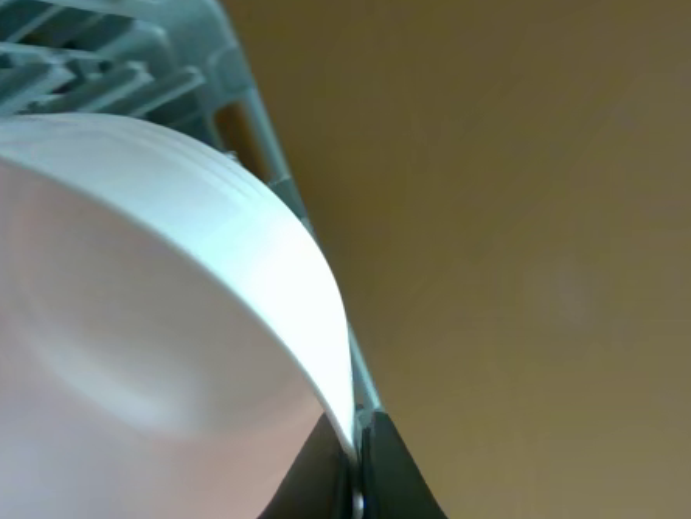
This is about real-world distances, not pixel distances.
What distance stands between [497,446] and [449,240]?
24.1 cm

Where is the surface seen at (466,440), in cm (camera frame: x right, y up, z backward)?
(13.4, -20.0, -55.9)

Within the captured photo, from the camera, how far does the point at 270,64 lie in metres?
0.500

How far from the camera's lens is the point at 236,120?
1.184 ft

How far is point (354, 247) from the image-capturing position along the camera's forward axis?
1.710 feet

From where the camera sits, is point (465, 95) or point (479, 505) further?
point (479, 505)

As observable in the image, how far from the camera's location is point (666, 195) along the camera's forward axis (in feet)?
1.458

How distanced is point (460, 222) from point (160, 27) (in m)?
0.304

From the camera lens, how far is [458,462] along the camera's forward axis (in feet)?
1.867

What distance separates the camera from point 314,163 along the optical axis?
0.507 m

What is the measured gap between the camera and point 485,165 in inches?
18.39

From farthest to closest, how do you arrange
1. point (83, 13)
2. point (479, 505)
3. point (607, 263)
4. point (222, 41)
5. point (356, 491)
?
1. point (479, 505)
2. point (607, 263)
3. point (222, 41)
4. point (83, 13)
5. point (356, 491)

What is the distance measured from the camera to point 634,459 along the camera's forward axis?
0.520 meters

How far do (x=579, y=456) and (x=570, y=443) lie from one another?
1.7cm

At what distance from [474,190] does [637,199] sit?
0.144 meters

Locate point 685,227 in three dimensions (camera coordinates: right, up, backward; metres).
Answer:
(0.306, 0.029, -0.448)

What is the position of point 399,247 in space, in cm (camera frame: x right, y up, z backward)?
(5.5, 1.2, -50.6)

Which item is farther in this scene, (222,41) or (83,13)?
(222,41)

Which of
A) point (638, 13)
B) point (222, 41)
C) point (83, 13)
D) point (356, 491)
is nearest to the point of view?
point (356, 491)

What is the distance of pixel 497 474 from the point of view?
562mm

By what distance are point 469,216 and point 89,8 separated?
34.7 cm

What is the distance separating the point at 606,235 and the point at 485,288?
0.395ft
